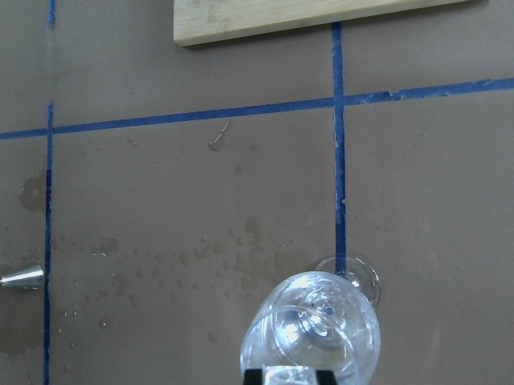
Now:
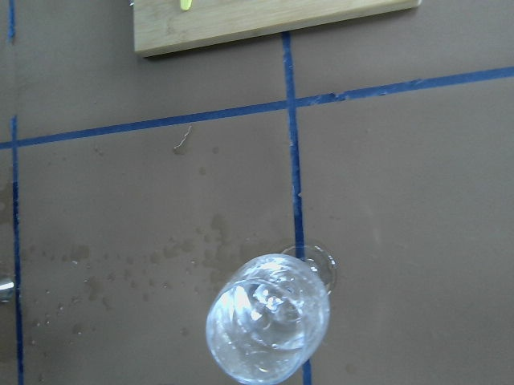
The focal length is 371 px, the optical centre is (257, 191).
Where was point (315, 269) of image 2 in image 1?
[357, 284]
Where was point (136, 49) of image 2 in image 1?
[175, 38]
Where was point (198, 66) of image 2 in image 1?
[240, 57]
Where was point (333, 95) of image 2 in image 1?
[387, 93]
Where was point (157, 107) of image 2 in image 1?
[194, 99]
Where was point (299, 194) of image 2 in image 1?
[342, 201]
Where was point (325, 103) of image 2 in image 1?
[377, 102]
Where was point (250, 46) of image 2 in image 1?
[296, 37]
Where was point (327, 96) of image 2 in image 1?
[379, 95]
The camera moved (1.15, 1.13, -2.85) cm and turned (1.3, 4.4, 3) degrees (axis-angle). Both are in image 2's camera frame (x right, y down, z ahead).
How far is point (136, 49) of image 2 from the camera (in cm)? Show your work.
Match in image 1: (175, 38)
Lens distortion: small
Without the rotation = (175, 38) rotated by (-1.3, -4.4, -3) degrees = (138, 50)
Shift in x = 138 - 136 = 2 px, too small to triangulate
Depth by eye ≈ 45.8 cm
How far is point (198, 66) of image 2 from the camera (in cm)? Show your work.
Match in image 1: (240, 57)
Lens distortion: small
Without the rotation = (240, 57) rotated by (-1.3, -4.4, -3) degrees = (205, 67)
Shift in x = 205 - 198 = 7 px, too small to triangulate
Depth by eye ≈ 45.3 cm
